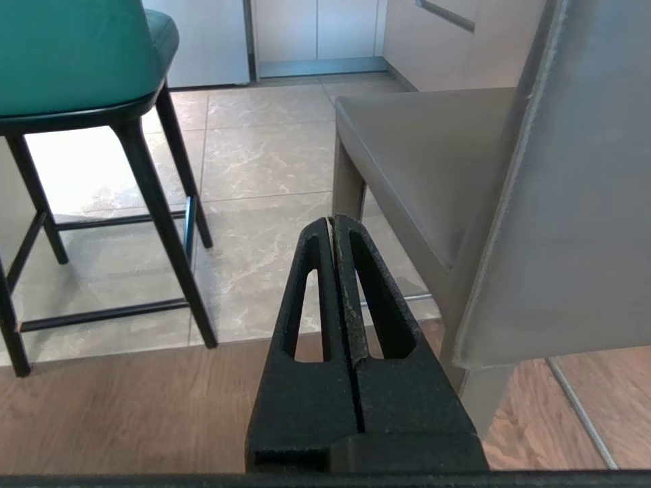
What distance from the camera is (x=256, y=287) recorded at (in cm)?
109.7

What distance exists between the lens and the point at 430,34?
70.01 inches

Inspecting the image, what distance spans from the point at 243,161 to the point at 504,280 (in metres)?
1.468

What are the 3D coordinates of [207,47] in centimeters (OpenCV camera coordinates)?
(-58.3, -96.8, 211.0)

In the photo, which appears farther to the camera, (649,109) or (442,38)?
(442,38)

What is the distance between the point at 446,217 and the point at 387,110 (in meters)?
0.241

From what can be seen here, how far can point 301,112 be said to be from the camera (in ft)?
6.579

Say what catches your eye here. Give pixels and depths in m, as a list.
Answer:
- grey stool (426, 169): 0.416 m

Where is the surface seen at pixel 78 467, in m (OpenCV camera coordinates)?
(-0.440, 0.398, 0.742)

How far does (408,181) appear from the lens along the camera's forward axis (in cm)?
40.0

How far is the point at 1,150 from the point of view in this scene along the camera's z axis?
1138mm

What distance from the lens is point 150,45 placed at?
0.610 m

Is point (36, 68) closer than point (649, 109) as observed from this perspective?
No

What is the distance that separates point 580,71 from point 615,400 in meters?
0.915

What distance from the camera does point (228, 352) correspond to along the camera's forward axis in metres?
0.935

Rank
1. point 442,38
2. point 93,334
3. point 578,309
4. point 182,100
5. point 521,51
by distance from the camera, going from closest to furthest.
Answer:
point 578,309
point 93,334
point 521,51
point 442,38
point 182,100

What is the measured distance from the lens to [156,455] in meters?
0.752

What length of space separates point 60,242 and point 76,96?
65.8 centimetres
